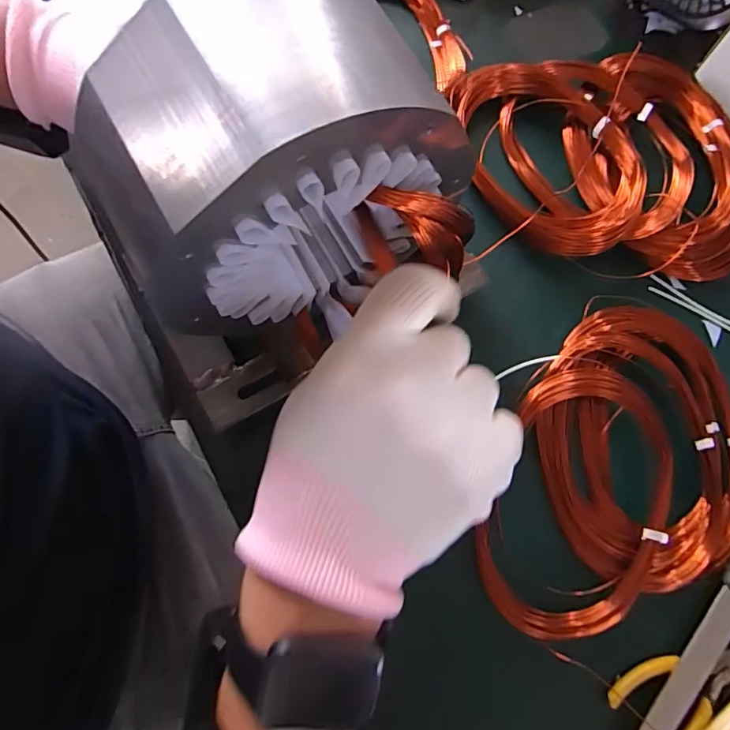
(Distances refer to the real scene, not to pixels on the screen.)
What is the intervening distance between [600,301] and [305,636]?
29.4 cm

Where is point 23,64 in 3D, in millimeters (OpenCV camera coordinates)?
(-186, -165, 274)

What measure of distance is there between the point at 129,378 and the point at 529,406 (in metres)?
0.39

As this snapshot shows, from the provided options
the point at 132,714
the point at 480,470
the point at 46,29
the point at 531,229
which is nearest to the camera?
the point at 480,470

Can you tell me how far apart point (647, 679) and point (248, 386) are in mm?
292

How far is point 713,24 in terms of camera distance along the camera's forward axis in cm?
40.1

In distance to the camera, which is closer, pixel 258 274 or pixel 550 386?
pixel 258 274

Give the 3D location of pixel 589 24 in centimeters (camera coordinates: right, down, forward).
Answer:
(19.6, -29.6, 40.4)

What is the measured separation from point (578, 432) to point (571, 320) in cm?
8.3

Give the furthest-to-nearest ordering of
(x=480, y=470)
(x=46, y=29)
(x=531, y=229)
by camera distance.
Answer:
(x=531, y=229)
(x=46, y=29)
(x=480, y=470)

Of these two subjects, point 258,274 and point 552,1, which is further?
point 552,1

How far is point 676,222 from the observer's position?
33.4cm

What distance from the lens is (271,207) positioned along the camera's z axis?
0.555 ft

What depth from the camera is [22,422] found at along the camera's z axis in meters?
0.31

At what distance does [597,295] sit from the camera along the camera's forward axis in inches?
13.56

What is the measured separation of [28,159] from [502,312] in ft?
4.32

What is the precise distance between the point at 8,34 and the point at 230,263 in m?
0.21

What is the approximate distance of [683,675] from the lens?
0.27 metres

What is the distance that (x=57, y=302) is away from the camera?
1.656 feet

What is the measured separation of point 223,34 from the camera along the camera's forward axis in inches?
7.04

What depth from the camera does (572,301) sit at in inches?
13.65

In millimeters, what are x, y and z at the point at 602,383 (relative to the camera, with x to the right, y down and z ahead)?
(158, 12, 310)

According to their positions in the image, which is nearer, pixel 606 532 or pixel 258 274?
pixel 258 274
